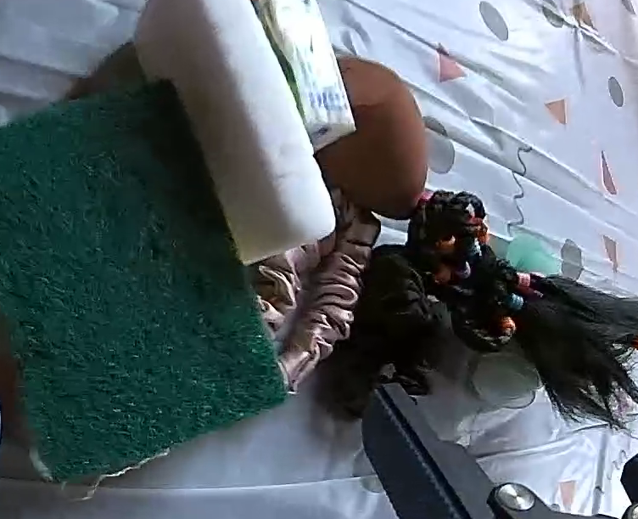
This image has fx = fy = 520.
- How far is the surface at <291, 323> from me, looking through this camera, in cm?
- Roughly 18.7 centimeters.
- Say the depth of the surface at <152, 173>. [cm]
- Roughly 13.5 centimeters.
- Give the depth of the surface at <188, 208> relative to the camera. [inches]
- Roughly 5.4 inches.
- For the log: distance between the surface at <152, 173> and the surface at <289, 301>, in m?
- Roughly 0.068 meters.
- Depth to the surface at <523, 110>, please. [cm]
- Roughly 32.1 centimeters.
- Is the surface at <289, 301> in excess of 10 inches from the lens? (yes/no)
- No.
